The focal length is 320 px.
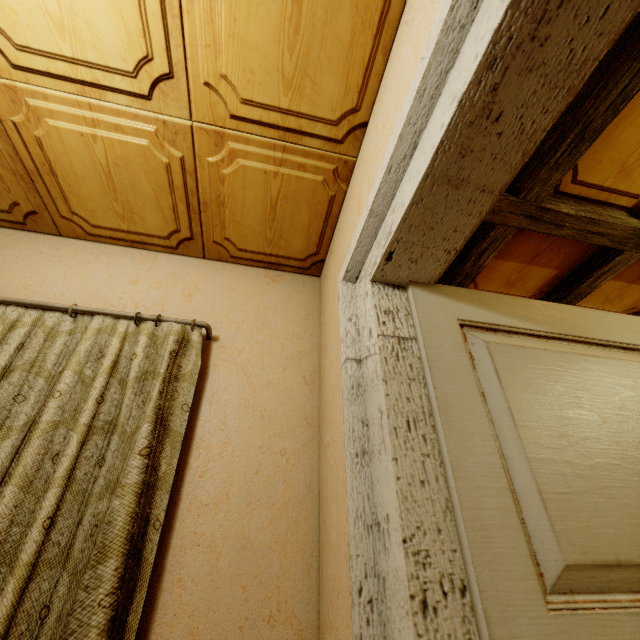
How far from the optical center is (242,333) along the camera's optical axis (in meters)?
1.82

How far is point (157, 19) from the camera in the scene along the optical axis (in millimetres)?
1154

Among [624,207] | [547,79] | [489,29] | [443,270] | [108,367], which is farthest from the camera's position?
[624,207]

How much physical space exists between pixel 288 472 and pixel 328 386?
422 millimetres

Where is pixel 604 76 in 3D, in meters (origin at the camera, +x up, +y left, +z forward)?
(0.93, -1.09, 1.22)

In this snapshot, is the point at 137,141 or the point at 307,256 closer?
the point at 137,141

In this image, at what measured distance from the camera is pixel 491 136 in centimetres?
71

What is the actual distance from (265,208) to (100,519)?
1537mm

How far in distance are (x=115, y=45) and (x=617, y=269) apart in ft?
9.29

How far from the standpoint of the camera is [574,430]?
0.86 metres

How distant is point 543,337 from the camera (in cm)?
108

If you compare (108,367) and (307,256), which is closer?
(108,367)

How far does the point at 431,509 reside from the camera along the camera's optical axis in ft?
2.29

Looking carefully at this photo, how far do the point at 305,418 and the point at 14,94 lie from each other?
74.8 inches

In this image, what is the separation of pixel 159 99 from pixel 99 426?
1.39m

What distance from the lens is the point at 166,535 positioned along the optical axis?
1.22 metres

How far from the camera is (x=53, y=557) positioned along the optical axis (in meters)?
1.06

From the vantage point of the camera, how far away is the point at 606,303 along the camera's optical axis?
7.98ft

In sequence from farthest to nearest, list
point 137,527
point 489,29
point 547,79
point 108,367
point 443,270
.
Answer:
point 108,367, point 137,527, point 443,270, point 547,79, point 489,29

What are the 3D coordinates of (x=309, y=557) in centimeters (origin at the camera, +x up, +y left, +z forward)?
(-95, 4, 128)

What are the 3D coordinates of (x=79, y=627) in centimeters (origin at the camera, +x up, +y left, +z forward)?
(-91, 71, 94)

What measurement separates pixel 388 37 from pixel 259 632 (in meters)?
2.20

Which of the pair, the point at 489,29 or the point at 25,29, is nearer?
the point at 489,29
